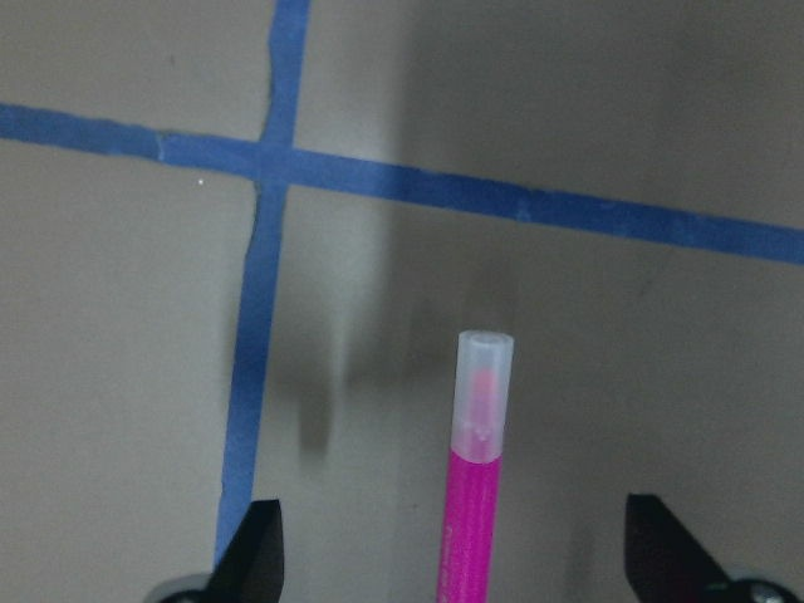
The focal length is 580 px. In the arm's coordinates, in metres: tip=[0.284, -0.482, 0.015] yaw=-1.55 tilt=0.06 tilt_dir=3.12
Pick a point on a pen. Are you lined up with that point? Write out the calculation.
Pen: pixel (476, 504)
Spot straight below the gripper: (445, 474)
Gap right in the image ≈ 0.010 m
Gap up in the image ≈ -0.008 m
Image right, in the arm's axes = (cos(yaw), sin(yaw)) = (cos(-1.55), sin(-1.55)) = (0.021, -1.000)
Image up, in the arm's axes = (-sin(yaw), cos(yaw)) = (1.000, 0.021)
Move = gap right * image right + gap up * image up = 0.010 * (0.021, -1.000) + (-0.008) * (1.000, 0.021) = (-0.008, -0.010) m
New position = tip + move = (0.284, -0.482) + (-0.008, -0.010) = (0.276, -0.492) m
Length of the move = sqrt((-0.008)^2 + (-0.010)^2) = 0.013 m
Lined up (within 0.02 m)? 0.013 < 0.02, so yes
